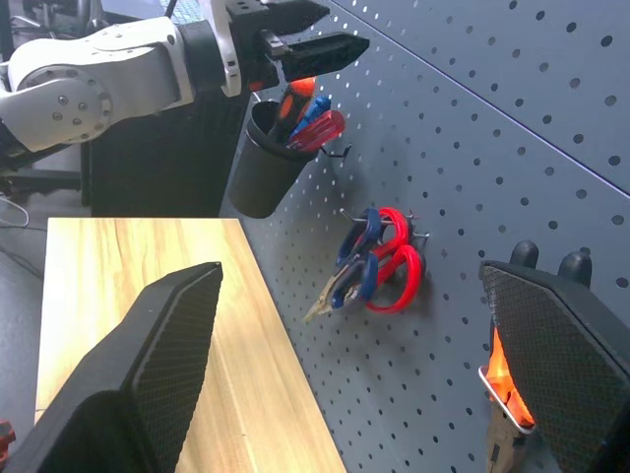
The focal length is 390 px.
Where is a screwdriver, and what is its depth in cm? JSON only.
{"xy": [298, 94], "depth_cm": 34.5}
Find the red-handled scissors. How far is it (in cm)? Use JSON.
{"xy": [397, 248], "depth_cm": 33.0}
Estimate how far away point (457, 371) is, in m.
0.302
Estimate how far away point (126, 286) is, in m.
0.522
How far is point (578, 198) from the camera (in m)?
0.225
